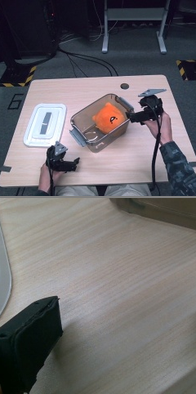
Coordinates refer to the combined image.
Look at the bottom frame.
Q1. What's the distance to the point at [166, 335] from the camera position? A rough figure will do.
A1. around 10cm

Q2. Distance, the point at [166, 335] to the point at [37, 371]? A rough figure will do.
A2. around 7cm

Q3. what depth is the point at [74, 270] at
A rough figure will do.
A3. around 12cm

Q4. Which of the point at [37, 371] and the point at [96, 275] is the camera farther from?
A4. the point at [96, 275]

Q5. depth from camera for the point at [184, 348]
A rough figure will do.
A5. around 9cm

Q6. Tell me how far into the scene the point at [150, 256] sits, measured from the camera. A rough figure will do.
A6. around 12cm

